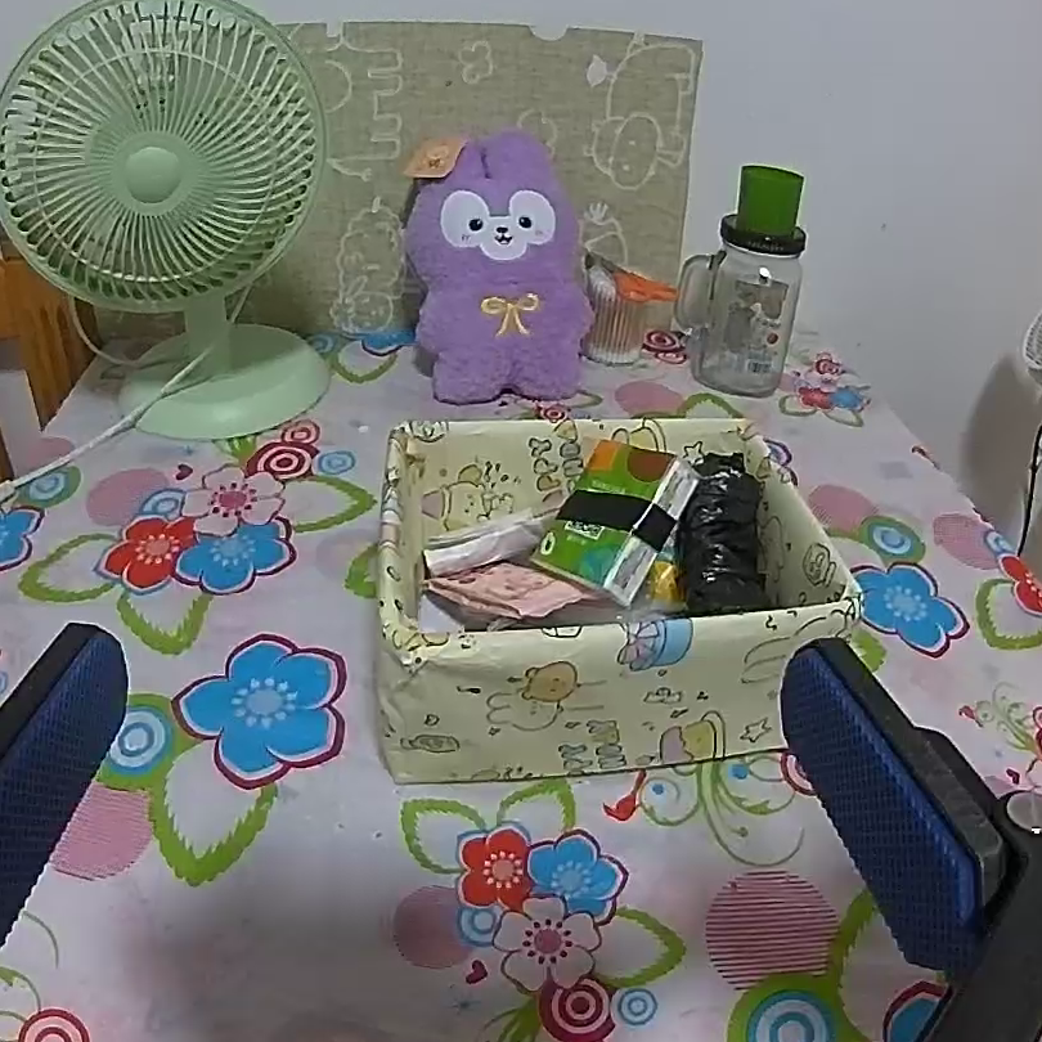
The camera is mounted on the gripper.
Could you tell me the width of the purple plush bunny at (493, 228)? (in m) Roughly 0.126 m
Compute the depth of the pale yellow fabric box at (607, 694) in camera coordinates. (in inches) Roughly 11.3 in
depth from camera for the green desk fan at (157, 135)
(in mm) Roughly 423 mm
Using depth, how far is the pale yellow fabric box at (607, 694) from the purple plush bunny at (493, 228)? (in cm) Roughly 40.9 cm
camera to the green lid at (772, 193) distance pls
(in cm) Roughly 56.9 cm
